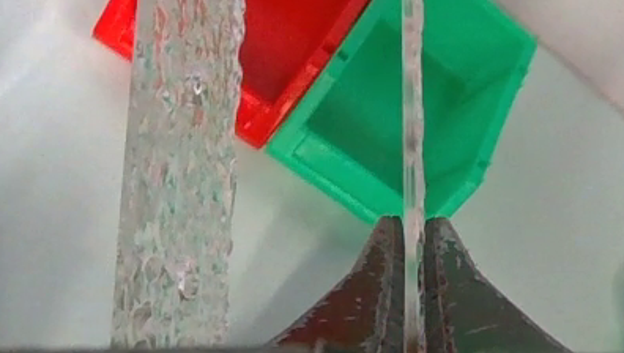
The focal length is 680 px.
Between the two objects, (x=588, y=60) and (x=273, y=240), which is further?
(x=588, y=60)

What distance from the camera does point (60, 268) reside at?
1.301 feet

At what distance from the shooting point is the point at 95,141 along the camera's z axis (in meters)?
0.426

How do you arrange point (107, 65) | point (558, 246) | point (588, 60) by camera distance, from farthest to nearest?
point (588, 60) > point (558, 246) > point (107, 65)

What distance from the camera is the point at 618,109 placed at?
0.604 meters

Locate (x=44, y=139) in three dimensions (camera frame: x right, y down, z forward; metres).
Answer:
(-0.151, -0.022, 0.415)

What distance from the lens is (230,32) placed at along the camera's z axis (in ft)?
0.648

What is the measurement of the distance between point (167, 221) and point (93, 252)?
26.2 centimetres

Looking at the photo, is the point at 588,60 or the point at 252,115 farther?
the point at 588,60

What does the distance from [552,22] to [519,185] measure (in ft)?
0.549

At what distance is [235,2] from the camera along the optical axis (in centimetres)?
20.2

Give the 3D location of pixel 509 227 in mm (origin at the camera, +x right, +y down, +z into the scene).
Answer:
(154, 40, 514)

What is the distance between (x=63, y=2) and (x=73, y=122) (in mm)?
81

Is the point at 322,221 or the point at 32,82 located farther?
the point at 322,221

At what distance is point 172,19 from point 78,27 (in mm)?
310

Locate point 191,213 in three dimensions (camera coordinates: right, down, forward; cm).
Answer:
(-2.9, 0.9, 17.3)

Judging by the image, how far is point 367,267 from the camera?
0.365ft

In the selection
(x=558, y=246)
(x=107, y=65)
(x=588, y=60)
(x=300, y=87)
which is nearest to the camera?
(x=300, y=87)

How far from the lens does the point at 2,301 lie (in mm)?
382

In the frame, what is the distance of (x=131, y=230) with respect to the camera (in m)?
0.145

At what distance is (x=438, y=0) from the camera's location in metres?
0.485

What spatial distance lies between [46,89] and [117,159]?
5.8 cm
